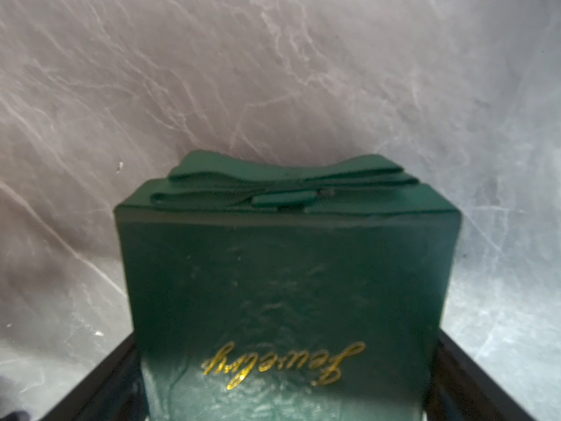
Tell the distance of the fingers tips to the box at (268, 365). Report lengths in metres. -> ~0.017 metres
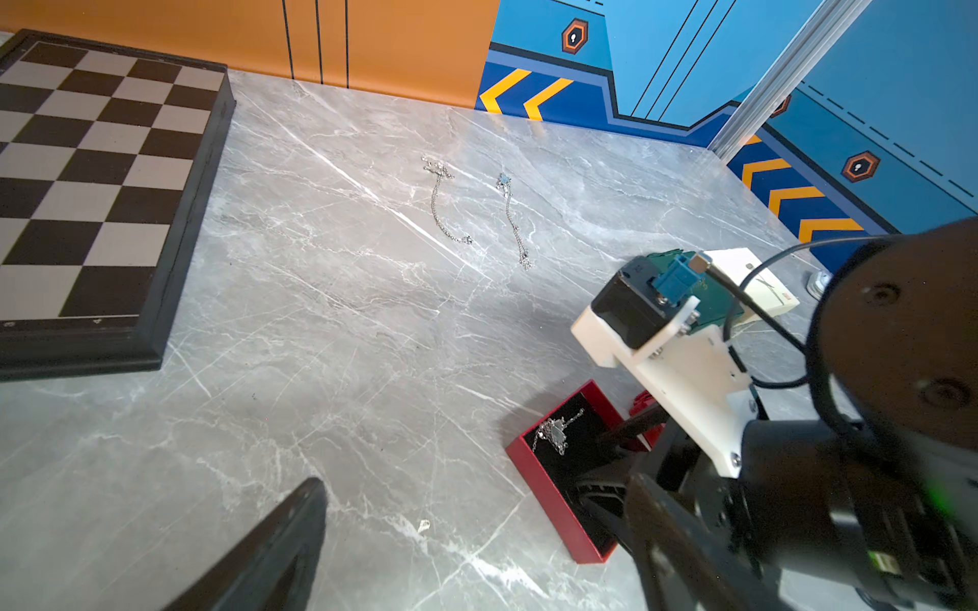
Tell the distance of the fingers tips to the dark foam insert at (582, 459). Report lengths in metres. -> ~0.179 metres
